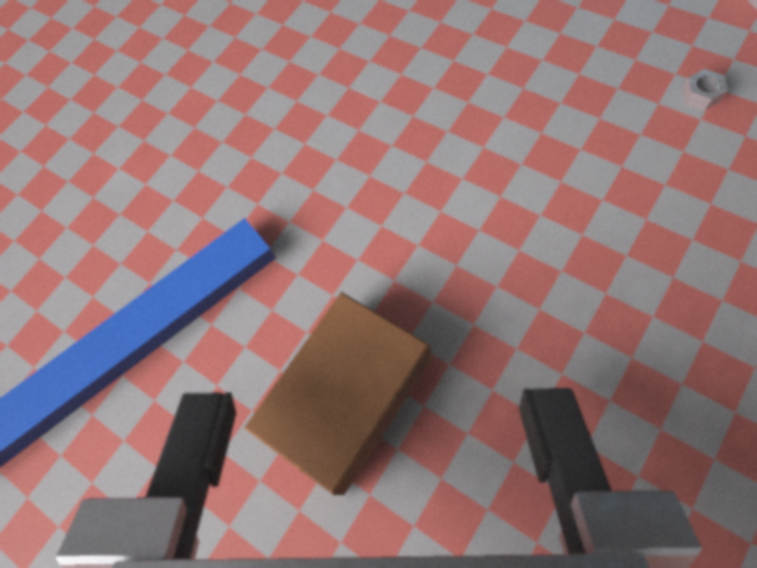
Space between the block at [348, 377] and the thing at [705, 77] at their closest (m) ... 0.144 m
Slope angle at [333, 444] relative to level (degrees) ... 0°
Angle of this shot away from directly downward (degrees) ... 23°
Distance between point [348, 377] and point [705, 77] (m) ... 0.181 m
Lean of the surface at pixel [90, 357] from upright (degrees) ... 90°
